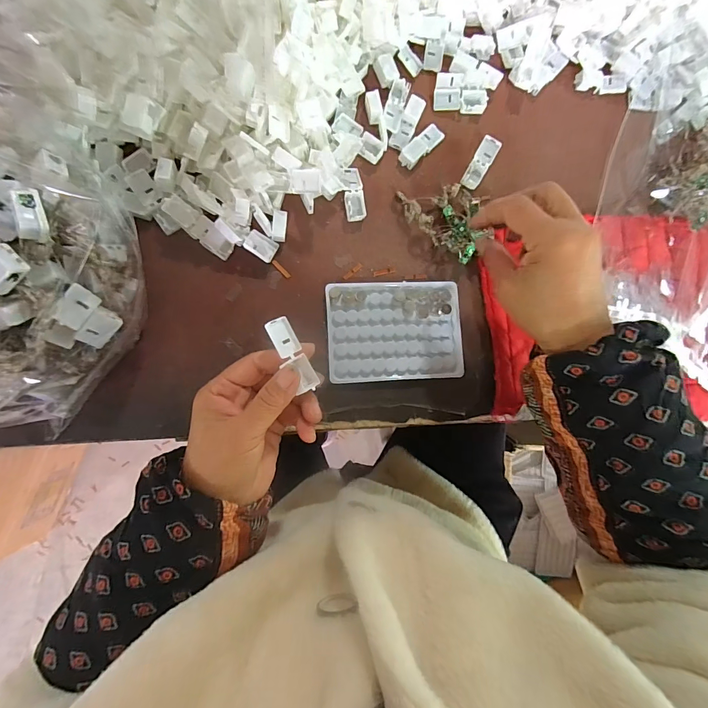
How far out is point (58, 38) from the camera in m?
0.289

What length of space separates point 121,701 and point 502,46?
1.982ft

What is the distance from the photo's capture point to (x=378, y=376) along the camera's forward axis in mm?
356

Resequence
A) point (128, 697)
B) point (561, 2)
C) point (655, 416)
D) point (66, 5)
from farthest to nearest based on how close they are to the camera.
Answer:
point (561, 2) > point (66, 5) > point (655, 416) > point (128, 697)

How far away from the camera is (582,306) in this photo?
257 mm

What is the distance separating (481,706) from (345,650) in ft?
0.205

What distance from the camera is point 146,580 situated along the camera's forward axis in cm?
24.6

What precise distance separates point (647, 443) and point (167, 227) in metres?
0.411

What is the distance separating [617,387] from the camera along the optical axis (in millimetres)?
245

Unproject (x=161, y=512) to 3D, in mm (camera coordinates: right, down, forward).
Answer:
(-124, 103, 243)

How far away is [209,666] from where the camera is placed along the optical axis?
0.191 metres

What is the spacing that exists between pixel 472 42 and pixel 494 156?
127 millimetres

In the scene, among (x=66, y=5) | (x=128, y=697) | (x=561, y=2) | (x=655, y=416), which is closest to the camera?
(x=128, y=697)

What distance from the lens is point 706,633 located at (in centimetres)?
21.0

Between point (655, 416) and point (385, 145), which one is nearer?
point (655, 416)

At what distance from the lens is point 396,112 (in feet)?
1.249

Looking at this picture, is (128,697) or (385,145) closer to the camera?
(128,697)

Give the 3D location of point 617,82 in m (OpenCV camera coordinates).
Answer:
(0.293, -0.302, 0.418)

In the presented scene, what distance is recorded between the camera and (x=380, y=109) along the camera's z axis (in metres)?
0.371

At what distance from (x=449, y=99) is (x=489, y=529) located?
483mm

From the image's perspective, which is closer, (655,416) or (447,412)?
(655,416)

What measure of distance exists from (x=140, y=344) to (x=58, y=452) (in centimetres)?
72.8

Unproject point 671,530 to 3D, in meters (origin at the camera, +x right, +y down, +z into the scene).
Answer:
(0.208, 0.115, 0.246)
